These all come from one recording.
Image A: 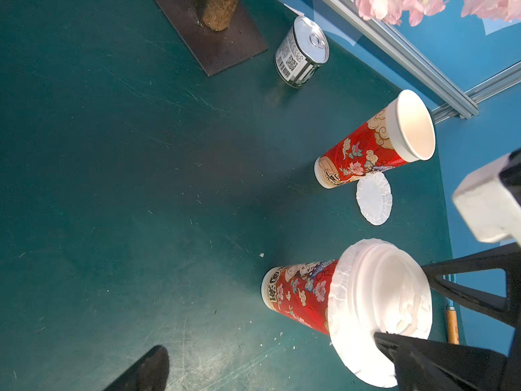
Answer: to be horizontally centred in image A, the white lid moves left.
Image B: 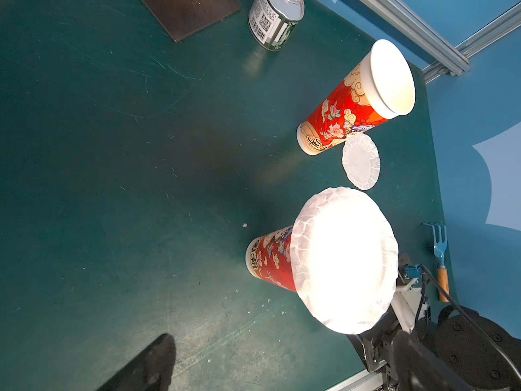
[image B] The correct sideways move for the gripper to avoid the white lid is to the left.
